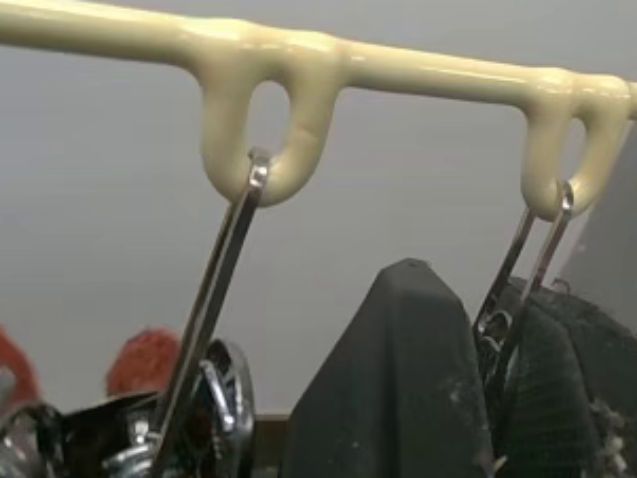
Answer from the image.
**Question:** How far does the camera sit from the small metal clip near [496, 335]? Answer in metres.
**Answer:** About 0.096 m.

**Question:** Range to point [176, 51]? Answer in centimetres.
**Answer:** About 8.6 cm.

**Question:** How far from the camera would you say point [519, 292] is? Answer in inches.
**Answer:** About 3.9 in.

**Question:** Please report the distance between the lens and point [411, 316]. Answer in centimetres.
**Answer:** About 8.2 cm.

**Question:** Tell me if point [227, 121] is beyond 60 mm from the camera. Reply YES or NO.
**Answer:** YES.

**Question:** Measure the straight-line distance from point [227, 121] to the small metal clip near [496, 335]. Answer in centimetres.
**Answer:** About 3.9 cm.

